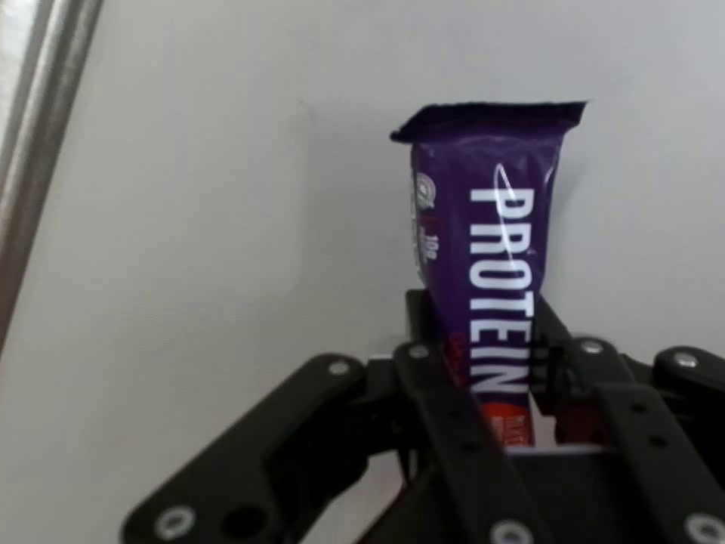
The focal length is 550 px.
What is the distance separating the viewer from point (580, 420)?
0.365 ft

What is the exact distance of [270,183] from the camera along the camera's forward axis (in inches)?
7.10

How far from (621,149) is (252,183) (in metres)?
0.12

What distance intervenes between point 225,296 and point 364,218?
0.06 m

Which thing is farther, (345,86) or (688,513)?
(345,86)

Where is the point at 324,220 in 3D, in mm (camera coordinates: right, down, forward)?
(-13, -17, 184)

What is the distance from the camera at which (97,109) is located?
0.17m

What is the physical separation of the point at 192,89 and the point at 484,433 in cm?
13.6

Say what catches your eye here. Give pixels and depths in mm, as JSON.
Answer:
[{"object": "chocolate bar", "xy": [489, 196], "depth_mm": 132}]

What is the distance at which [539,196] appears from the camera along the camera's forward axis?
131 millimetres

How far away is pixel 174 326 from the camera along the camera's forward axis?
20.0cm

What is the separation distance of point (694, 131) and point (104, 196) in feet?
0.63

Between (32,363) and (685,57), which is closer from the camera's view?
(685,57)

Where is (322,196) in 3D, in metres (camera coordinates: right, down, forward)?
(-0.013, -0.025, 0.181)

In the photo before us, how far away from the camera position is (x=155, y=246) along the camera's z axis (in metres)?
0.19

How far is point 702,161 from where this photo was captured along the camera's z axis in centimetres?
17.5

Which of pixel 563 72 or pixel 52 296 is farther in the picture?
pixel 52 296

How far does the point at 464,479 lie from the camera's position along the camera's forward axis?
0.260ft
